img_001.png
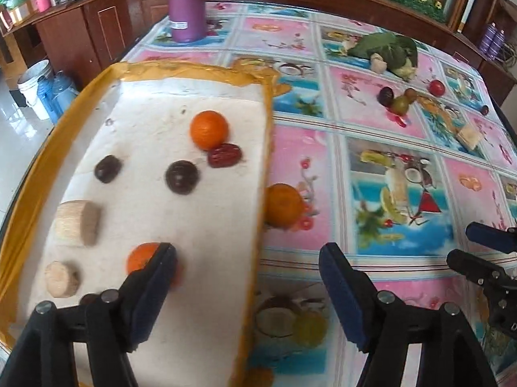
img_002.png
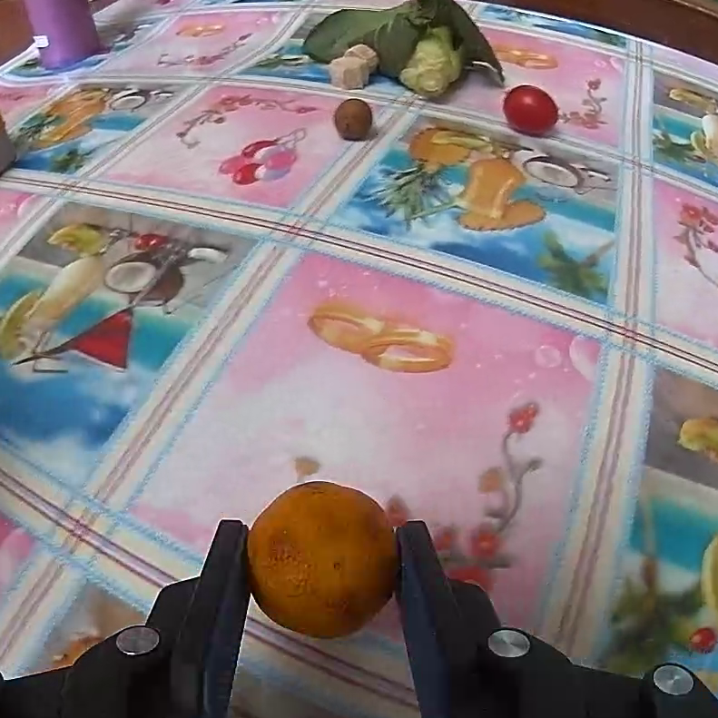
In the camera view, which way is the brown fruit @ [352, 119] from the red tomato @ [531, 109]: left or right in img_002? left
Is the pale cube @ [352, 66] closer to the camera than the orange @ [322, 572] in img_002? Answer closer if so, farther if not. farther
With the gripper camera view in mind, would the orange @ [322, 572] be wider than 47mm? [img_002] No.
